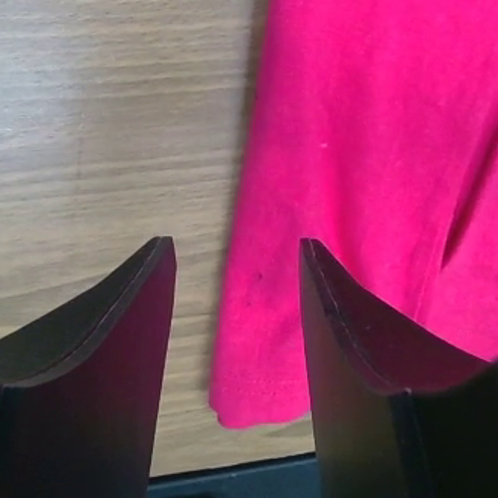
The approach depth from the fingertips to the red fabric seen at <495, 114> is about 0.081 m.
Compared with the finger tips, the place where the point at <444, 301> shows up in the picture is lower.
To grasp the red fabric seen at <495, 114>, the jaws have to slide right.
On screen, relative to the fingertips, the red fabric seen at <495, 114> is higher.
